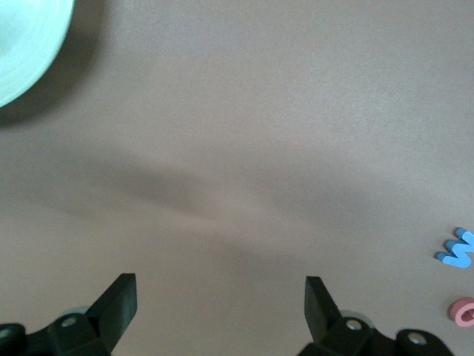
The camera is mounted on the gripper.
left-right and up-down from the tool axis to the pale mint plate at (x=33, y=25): 0.12 m left and 0.16 m up.
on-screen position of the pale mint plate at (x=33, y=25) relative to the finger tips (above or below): Above.
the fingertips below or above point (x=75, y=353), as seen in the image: Above.
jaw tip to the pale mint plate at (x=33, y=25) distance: 0.20 m.
